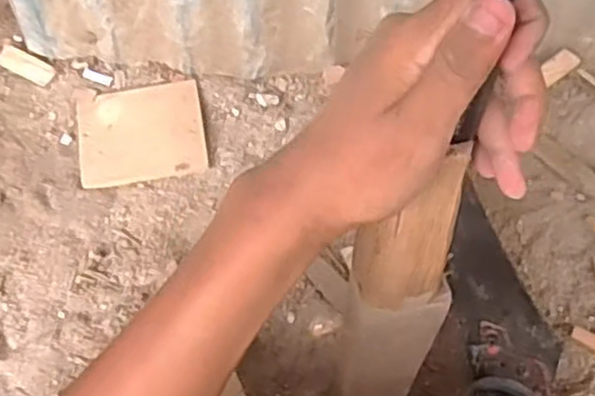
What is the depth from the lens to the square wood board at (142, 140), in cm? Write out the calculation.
Edge pixels: (78, 143), (205, 129)
Actual span across the view: about 14.6 cm
Apparent span = sqrt((205 - 78)^2 + (143 - 129)^2) = 128 px
Focal length: about 720 px
Depth = focal length * actual span / apparent span = 720 * 14.6 / 128 = 82.1 cm
